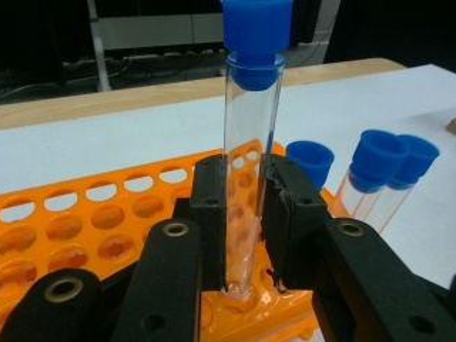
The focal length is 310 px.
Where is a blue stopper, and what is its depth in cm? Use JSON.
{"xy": [382, 150], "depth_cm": 10.9}
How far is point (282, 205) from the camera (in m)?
0.077
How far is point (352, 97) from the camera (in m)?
0.421
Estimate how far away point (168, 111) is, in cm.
35.7
